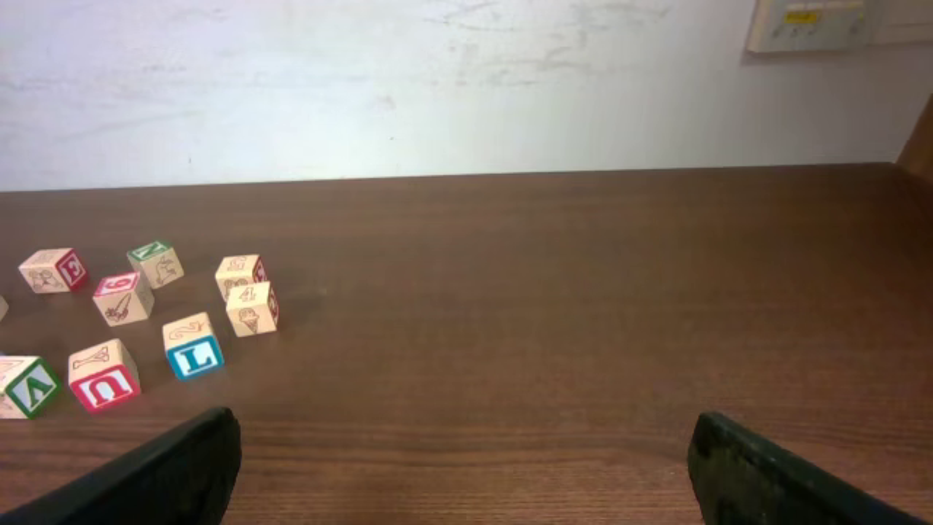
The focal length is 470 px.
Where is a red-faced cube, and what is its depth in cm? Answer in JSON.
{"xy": [53, 270], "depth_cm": 41.8}
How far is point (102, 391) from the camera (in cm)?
31.0
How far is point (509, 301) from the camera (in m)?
0.40
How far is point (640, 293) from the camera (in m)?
0.41
